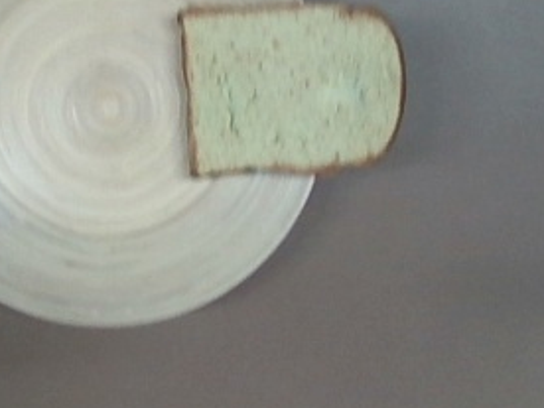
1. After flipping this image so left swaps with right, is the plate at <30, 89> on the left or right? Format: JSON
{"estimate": "right"}
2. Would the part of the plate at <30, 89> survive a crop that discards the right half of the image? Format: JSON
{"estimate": "yes"}
